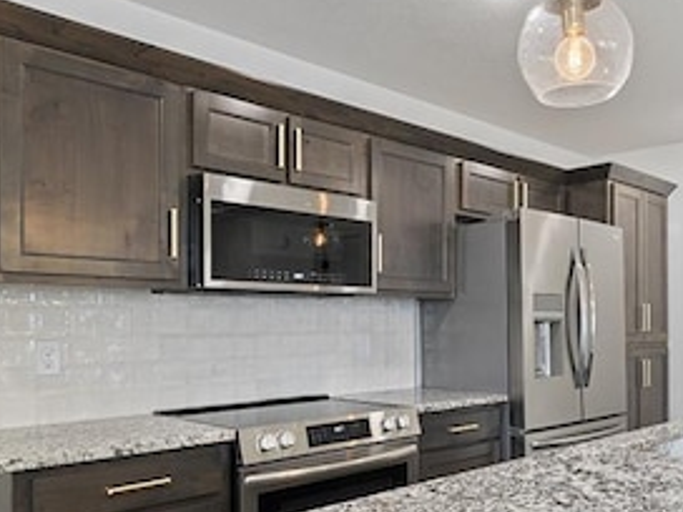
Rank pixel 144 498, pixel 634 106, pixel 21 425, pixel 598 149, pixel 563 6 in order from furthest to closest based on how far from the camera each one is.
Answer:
1. pixel 598 149
2. pixel 634 106
3. pixel 21 425
4. pixel 144 498
5. pixel 563 6

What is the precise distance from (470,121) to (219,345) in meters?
2.07

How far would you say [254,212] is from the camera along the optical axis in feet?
9.20

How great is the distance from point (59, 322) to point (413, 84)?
6.51ft

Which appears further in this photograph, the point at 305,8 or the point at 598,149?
the point at 598,149

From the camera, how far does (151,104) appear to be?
8.71ft

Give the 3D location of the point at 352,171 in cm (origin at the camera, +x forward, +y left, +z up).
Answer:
(311, -8, 34)

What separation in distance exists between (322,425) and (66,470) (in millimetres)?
797

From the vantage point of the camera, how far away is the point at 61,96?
249 cm

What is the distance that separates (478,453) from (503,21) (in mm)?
1810

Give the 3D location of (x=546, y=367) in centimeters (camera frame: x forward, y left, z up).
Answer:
(322, -97, -53)

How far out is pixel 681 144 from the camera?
4.45m

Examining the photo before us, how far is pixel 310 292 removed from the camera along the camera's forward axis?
116 inches

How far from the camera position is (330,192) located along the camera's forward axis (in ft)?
9.95

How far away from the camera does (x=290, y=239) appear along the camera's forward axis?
2895mm

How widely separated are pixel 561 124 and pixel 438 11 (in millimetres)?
1739

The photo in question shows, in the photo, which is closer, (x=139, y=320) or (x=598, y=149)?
(x=139, y=320)

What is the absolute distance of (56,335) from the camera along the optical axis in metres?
2.73

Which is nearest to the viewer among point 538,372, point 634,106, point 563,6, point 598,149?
point 563,6

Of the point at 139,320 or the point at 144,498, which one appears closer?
the point at 144,498

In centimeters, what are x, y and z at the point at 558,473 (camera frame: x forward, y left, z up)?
(146, -47, -48)

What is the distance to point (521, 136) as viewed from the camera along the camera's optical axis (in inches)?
180

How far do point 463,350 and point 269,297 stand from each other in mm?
953
